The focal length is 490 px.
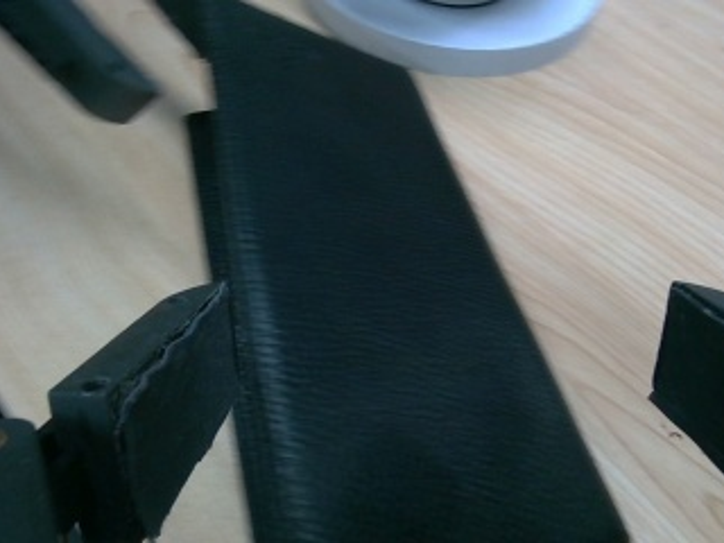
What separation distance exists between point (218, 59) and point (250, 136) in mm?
32

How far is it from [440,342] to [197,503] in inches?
3.12

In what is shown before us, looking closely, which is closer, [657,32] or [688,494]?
[688,494]

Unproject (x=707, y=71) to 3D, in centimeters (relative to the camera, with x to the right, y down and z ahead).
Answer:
(18.2, -10.6, 24.2)

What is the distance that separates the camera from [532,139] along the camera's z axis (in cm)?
21.4

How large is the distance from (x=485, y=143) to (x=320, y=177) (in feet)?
0.31

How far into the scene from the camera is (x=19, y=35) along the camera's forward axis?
135 mm

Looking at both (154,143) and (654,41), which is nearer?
(154,143)

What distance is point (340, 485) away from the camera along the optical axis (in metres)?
0.10

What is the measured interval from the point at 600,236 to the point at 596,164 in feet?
0.13

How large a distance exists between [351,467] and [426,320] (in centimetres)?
4.7

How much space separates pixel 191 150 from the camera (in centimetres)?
20.3

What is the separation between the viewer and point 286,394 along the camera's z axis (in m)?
0.10

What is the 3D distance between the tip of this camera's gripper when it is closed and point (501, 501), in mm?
49

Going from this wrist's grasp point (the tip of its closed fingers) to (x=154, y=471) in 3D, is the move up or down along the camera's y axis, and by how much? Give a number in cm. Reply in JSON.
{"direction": "down", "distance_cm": 2.0}

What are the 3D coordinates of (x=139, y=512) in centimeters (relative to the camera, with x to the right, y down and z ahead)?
(-2.8, 3.0, 6.4)

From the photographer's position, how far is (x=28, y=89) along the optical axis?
0.22m

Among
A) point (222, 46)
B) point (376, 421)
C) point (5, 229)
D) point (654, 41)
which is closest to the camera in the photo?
point (376, 421)

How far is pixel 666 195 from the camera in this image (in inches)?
7.83

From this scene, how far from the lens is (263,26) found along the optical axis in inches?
6.96

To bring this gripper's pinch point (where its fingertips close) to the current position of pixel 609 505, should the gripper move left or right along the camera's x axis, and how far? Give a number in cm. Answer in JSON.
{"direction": "right", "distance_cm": 4.6}

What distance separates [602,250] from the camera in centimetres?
18.5

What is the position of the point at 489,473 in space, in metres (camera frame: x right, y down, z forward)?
(0.031, 0.048, 0.115)

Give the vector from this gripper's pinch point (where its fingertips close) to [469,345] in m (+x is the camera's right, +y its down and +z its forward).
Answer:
(0.012, 0.014, 0.026)

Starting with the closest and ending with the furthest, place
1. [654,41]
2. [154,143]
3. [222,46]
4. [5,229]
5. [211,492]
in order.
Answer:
[211,492], [222,46], [5,229], [154,143], [654,41]

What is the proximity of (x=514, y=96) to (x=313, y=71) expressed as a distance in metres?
0.10

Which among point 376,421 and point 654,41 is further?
point 654,41
